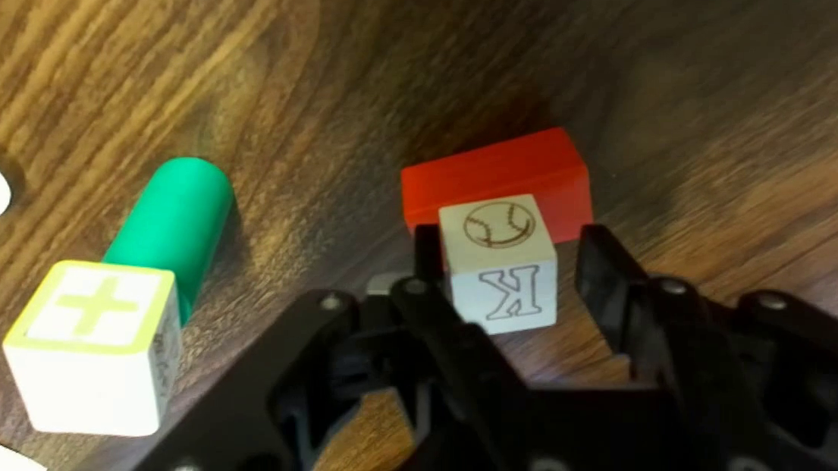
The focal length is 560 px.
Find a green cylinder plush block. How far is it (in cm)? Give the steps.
Position in the image: (177, 217)
Opposite edges: (133, 207), (214, 256)
Apparent size = sqrt((214 - 133)^2 + (256 - 207)^2) = 95 px
Physical size ≈ 2.9 cm
Depth = focal length * physical size / apparent size = 560 * 2.9 / 95 = 17.1 cm
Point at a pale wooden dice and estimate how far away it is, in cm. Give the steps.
Position in the image: (89, 356)
Opposite edges: (87, 434), (95, 262)
Apparent size = sqrt((95 - 87)^2 + (434 - 262)^2) = 172 px
Physical size ≈ 4.1 cm
Depth = focal length * physical size / apparent size = 560 * 4.1 / 172 = 13.3 cm
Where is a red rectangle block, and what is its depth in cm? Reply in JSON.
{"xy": [499, 171], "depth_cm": 18.3}
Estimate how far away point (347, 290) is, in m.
0.236
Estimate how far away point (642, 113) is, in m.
0.196
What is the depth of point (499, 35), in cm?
17.6
